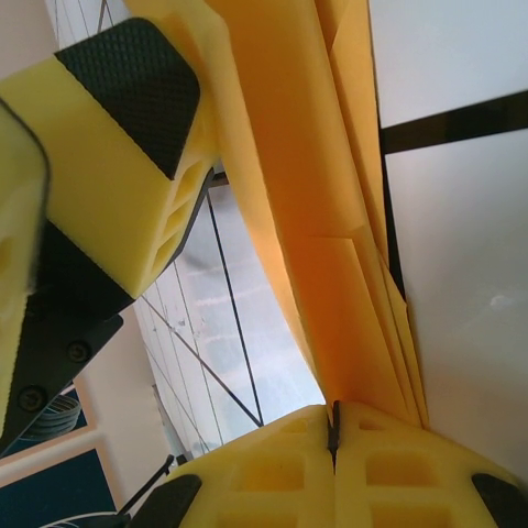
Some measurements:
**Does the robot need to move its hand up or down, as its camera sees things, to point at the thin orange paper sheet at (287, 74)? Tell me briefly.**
Up, in its own frame.

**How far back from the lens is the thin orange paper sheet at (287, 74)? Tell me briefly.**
That's 0.075 m.

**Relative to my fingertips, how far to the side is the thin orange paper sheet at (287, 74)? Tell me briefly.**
0.009 m to the left, roughly.

